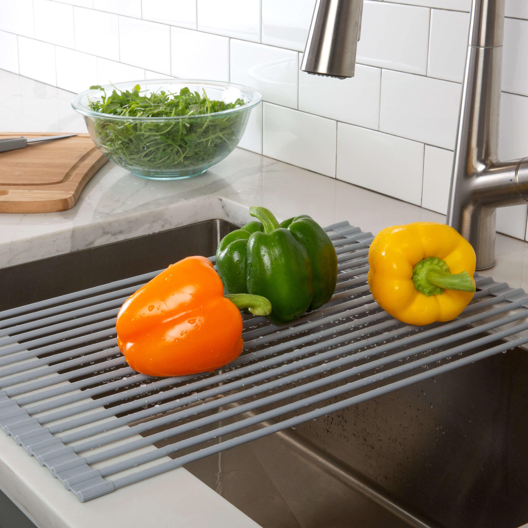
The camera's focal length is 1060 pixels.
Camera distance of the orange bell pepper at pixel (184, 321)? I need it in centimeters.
82.6 cm.

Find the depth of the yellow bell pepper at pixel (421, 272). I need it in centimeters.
88.4 cm.

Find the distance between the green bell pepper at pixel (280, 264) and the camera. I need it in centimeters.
87.2 cm.

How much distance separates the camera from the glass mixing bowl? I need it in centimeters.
116.6 cm.

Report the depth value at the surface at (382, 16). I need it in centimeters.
112.8 cm.

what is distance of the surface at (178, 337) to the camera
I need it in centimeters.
82.0 cm.

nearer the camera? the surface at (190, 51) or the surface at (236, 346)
The surface at (236, 346).

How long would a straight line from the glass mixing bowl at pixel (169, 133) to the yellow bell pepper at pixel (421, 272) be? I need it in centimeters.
39.6 cm.

